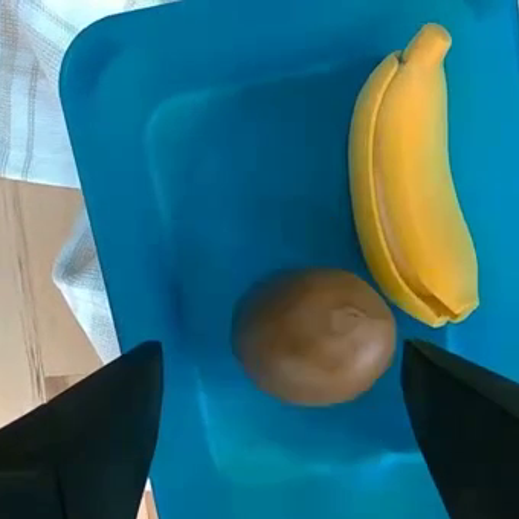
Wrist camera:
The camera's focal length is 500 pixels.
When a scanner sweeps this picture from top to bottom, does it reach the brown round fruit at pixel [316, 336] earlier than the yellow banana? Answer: No
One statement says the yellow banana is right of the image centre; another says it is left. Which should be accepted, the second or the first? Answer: The first
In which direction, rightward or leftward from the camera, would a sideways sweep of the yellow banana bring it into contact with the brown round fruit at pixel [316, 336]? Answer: Leftward
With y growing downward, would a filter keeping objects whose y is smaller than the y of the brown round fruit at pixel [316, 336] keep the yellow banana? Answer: Yes
